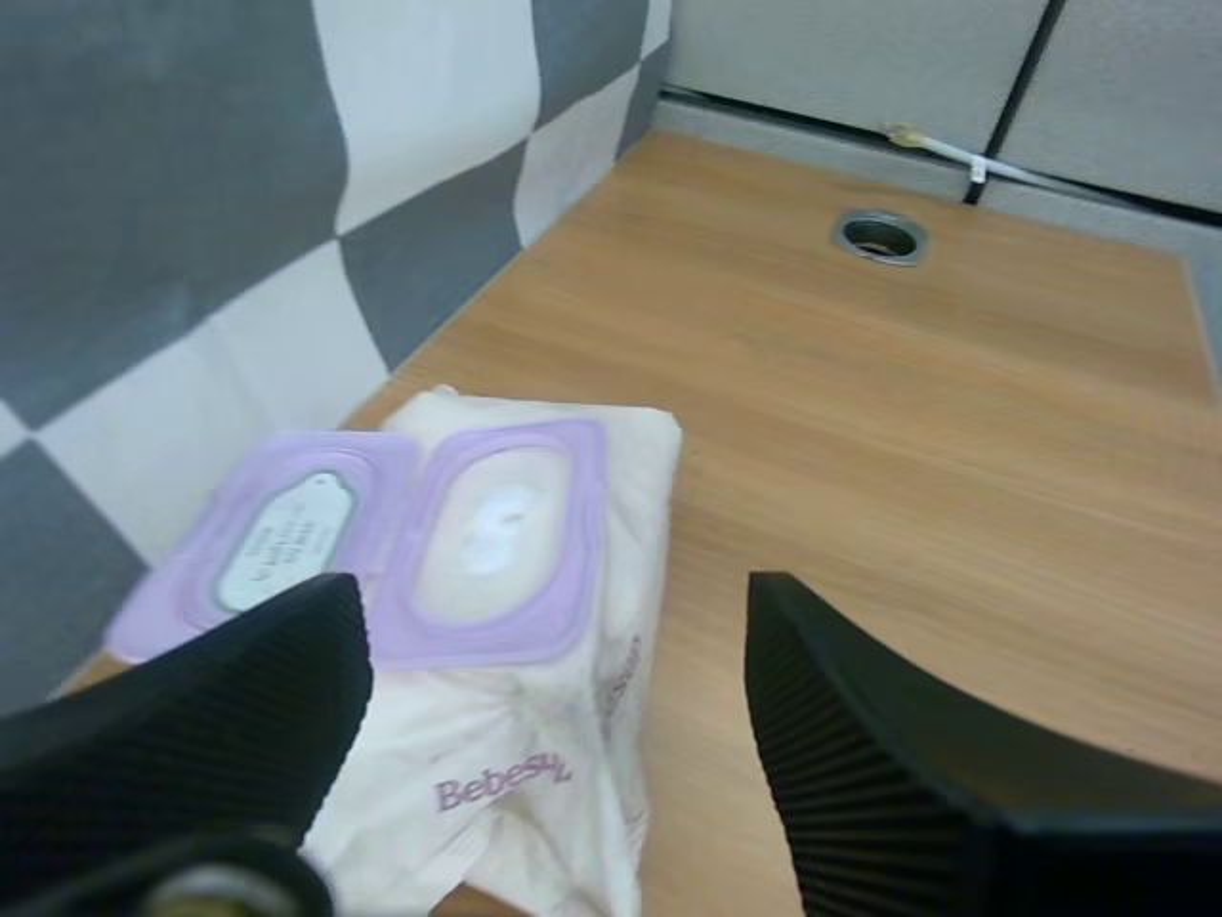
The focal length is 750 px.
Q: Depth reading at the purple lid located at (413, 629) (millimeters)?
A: Depth: 221 millimeters.
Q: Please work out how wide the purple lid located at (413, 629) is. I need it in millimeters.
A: Maybe 64 millimeters.
